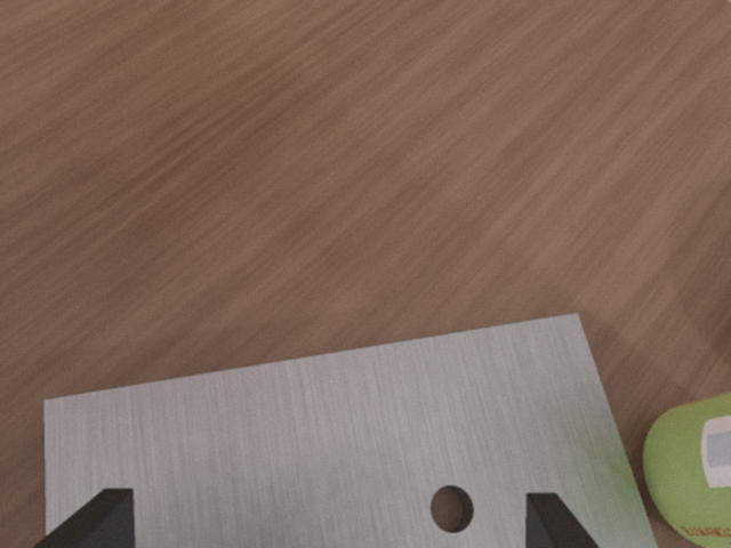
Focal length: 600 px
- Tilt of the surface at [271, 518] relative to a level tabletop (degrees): 0
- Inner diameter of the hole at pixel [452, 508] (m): 0.015
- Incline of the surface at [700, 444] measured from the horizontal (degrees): 90
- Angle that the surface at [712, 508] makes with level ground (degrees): 90
